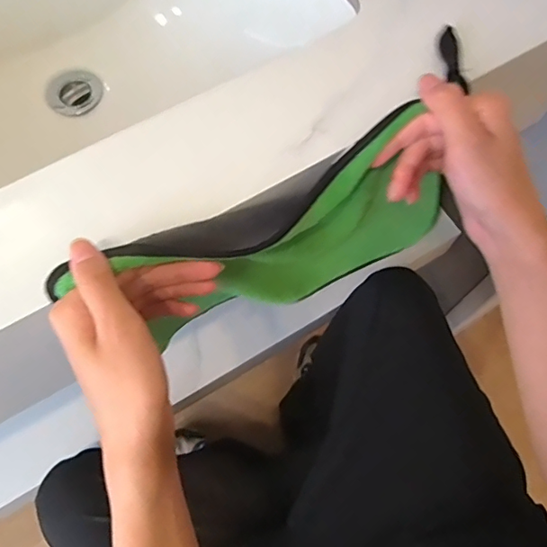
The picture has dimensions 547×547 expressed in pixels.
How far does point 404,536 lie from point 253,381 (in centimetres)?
64.7

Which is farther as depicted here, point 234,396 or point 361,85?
point 234,396

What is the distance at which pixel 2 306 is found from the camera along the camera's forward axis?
31.2 cm

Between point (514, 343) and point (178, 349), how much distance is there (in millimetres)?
477

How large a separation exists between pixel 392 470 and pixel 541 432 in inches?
9.37

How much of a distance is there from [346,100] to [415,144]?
5.6 cm

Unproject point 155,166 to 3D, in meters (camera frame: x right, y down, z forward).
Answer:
(-0.080, -0.072, 0.343)

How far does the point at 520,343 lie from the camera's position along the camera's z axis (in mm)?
350

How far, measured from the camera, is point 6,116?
53.8cm

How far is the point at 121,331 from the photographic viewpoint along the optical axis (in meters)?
0.27

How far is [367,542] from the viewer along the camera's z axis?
52.8cm

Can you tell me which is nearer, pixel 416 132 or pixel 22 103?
pixel 416 132

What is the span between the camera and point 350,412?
1.924ft

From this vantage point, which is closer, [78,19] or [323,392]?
[78,19]

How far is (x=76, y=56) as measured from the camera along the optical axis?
1.824 feet

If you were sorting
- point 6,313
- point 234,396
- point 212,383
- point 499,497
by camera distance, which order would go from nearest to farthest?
point 6,313
point 499,497
point 212,383
point 234,396

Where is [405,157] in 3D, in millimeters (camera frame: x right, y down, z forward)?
(87, -76, 332)

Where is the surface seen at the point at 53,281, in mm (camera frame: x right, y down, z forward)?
(-128, 4, 296)

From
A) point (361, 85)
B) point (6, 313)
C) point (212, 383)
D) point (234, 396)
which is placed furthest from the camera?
point (234, 396)

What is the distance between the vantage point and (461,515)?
0.53 m

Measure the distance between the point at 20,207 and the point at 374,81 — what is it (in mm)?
254

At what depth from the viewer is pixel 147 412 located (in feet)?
0.89

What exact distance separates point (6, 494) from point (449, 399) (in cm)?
60.2
